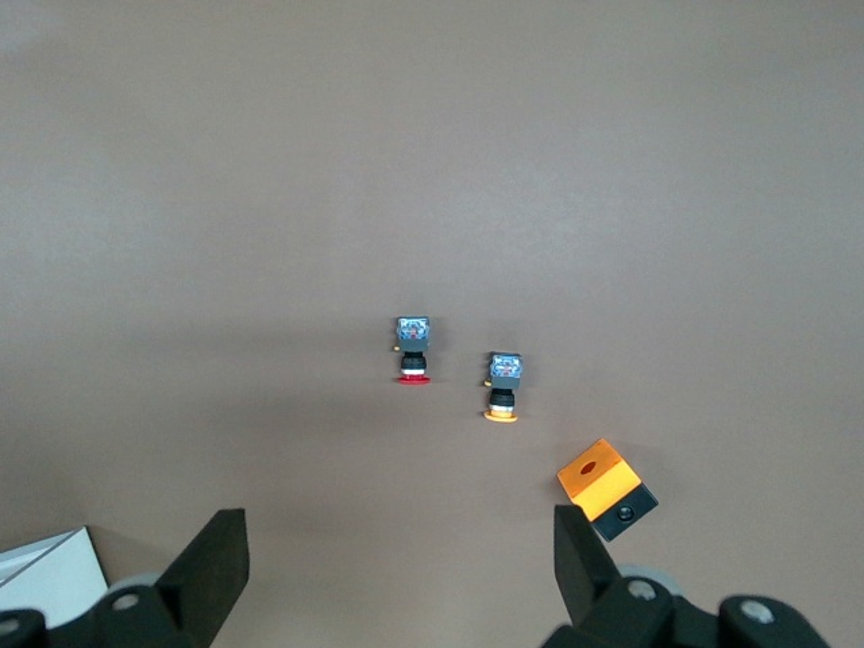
Prompt: How deep is the orange block seen at 596,482 relative to the fingertips, in the gripper's pointing direction? Report lengths in centimeters. Just the number.
Response: 37.7

Prompt: What lateral offset do the fingertips have to make up to be aligned with the orange block seen at 596,482? Report lengths in centimeters. Just the number. Positive means right.
Response: 18.6

